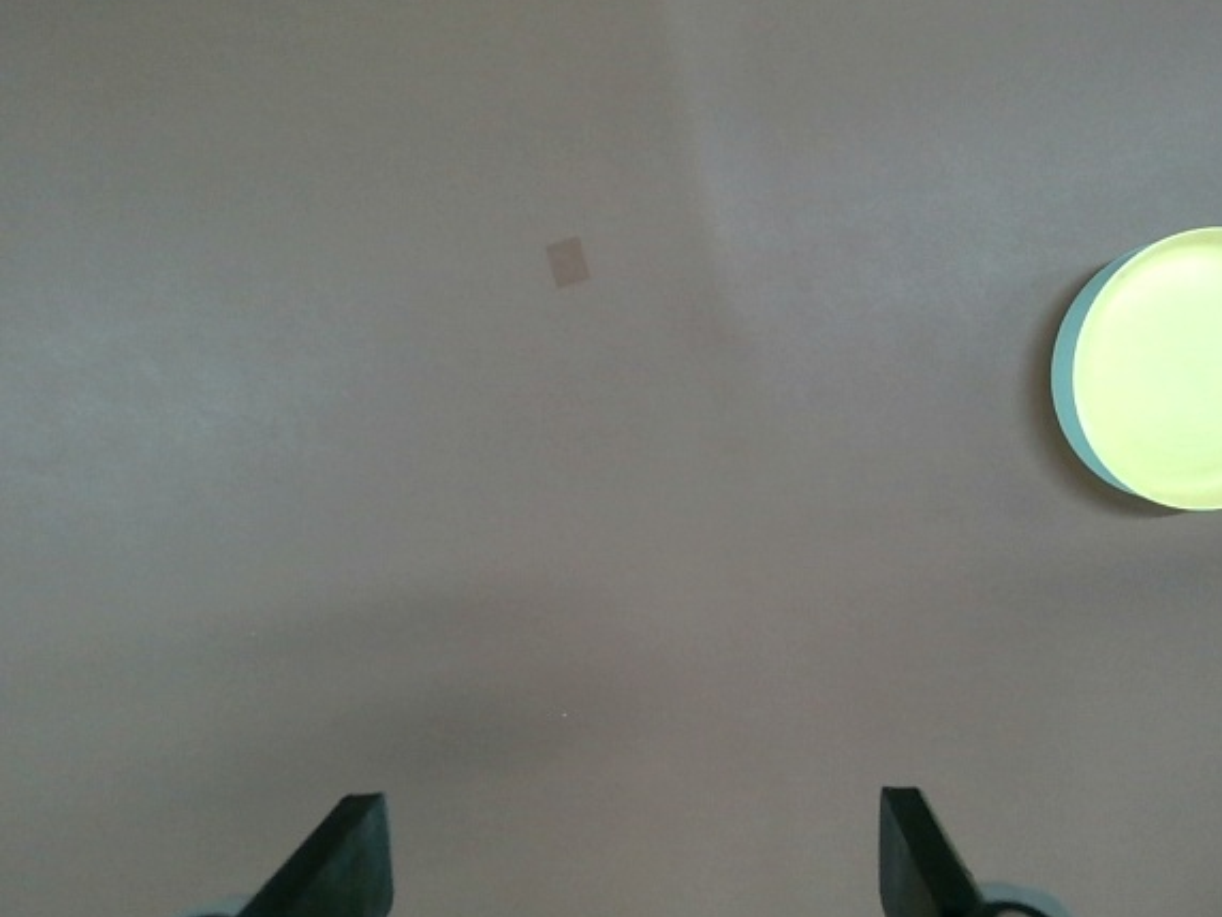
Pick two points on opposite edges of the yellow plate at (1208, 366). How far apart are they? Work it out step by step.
Physical size ≈ 18.5 cm
Edges: (1202, 229), (1202, 507)
Apparent size = 507 - 229 = 278 px
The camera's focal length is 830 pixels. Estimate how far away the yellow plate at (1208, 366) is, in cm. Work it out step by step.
Distance = focal length × physical size / apparent size = 830 × 18.5 / 278 = 55.2 cm
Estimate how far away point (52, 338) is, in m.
0.560
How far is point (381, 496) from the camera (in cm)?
57.5
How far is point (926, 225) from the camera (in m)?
0.562
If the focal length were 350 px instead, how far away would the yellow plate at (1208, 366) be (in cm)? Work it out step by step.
Distance = focal length × physical size / apparent size = 350 × 18.5 / 278 = 23.3 cm
